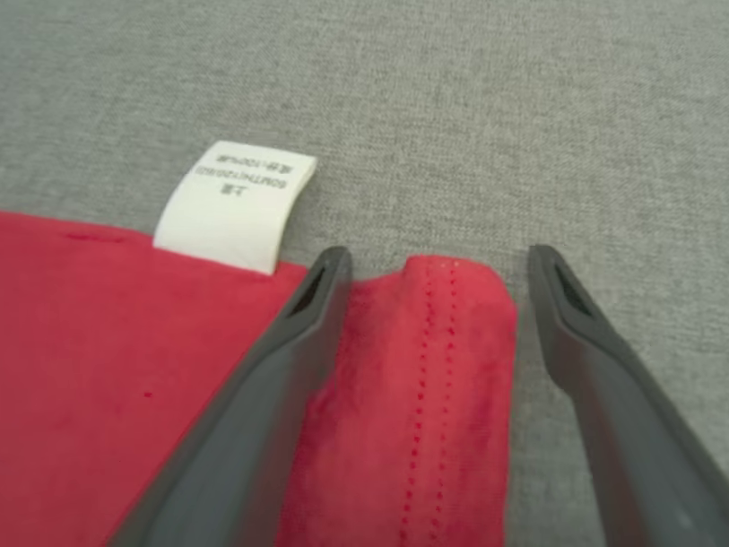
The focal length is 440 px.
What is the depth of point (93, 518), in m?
0.076
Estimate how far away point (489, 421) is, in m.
0.084
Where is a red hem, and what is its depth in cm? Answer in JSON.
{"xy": [429, 368], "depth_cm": 8.6}
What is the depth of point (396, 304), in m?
0.094
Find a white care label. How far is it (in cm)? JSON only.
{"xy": [236, 207], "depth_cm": 9.7}
